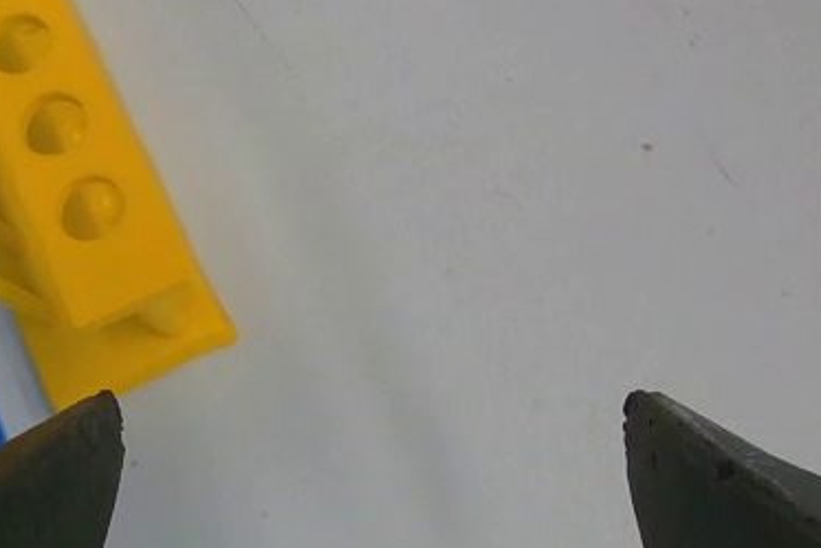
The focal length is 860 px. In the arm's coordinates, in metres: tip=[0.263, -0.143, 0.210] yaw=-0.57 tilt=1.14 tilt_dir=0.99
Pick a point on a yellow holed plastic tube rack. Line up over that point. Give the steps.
Yellow holed plastic tube rack: pixel (56, 183)
Where the gripper would land: (365, 491)
Offset right in the image ≈ -0.097 m
Offset up in the image ≈ 0.089 m
Image right, in the arm's axes = (cos(yaw), sin(yaw)) = (cos(-0.57), sin(-0.57)) = (0.842, -0.540)
Image up, in the arm's axes = (-sin(yaw), cos(yaw)) = (0.540, 0.842)
Move = offset right * image right + offset up * image up = -0.097 * (0.842, -0.540) + 0.089 * (0.540, 0.842) = (-0.034, 0.127) m
New position = tip + move = (0.263, -0.143) + (-0.034, 0.127) = (0.229, -0.016) m
Length of the move = sqrt((-0.034)^2 + 0.127^2) = 0.131 m
Lined up before the move (within 0.02 m)? 0.131 >= 0.02, so no
